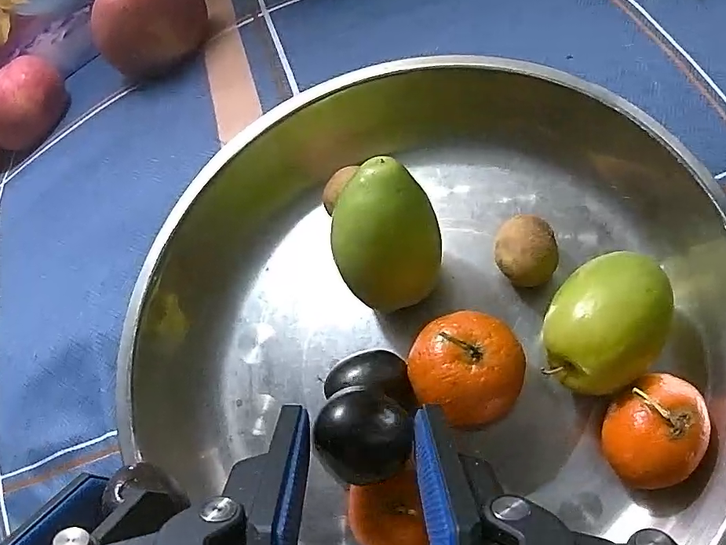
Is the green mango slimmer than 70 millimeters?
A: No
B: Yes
B
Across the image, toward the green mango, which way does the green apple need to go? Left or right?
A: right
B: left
B
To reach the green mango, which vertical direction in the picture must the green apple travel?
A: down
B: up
B
